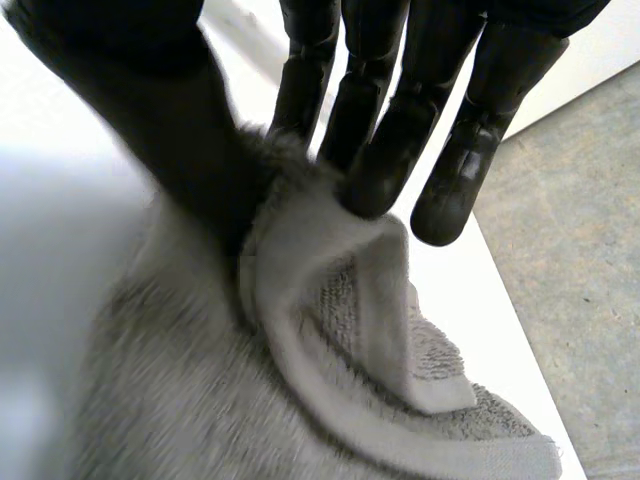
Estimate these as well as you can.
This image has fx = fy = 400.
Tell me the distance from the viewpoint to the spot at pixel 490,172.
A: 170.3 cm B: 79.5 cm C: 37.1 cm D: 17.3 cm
B
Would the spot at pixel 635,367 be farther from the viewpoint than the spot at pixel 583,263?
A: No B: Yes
A
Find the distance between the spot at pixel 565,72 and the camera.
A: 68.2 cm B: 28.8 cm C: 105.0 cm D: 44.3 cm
A
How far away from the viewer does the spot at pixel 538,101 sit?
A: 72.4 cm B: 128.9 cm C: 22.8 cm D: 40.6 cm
A
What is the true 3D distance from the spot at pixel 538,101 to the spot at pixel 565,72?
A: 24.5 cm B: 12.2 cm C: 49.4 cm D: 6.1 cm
D
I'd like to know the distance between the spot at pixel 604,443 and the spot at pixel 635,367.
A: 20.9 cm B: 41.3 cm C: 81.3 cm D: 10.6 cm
D
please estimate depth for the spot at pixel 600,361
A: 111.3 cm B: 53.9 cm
B
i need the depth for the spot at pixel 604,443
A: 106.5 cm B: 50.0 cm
B
